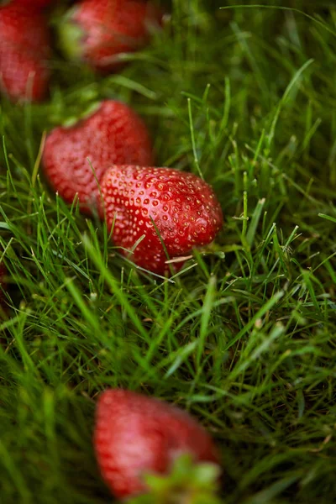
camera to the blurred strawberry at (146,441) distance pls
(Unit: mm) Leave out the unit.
222
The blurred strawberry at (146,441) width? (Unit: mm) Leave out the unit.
35
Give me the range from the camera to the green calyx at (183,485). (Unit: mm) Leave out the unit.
215
